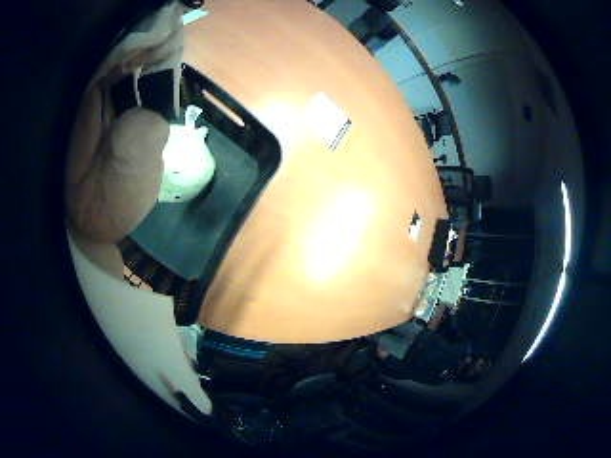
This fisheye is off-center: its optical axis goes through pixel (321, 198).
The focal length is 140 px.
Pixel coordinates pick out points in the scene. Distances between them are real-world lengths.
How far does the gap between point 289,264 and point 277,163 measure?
0.272 metres

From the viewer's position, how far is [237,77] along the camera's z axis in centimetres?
26.8

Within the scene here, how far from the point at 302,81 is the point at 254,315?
27.83 inches

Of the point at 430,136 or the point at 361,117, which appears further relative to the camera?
the point at 430,136

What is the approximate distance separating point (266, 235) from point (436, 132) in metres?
3.090

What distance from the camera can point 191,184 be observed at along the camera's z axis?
0.565ft

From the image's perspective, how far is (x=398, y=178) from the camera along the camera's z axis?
653mm

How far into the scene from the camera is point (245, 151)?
0.960ft

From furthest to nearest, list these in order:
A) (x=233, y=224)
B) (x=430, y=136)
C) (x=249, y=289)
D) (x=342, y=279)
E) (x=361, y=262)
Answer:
(x=430, y=136)
(x=361, y=262)
(x=342, y=279)
(x=249, y=289)
(x=233, y=224)

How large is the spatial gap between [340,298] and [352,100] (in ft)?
2.482

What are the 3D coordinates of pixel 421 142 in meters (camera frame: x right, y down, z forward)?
(0.723, -0.395, 0.882)

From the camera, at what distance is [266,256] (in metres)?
0.321

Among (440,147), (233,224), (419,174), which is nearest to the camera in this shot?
(233,224)

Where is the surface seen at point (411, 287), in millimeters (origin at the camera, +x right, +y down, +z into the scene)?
(653, 674, 826)

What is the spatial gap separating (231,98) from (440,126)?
3.043m

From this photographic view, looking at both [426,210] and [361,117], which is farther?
[426,210]

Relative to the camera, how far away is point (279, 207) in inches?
13.53

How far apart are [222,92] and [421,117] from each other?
9.586ft

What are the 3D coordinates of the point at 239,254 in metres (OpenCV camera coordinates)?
(-0.193, 0.137, 0.287)

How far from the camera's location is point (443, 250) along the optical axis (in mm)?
904

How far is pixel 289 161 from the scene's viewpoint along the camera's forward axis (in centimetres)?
35.8

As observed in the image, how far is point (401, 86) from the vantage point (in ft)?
6.091

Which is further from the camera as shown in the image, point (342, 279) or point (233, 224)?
point (342, 279)
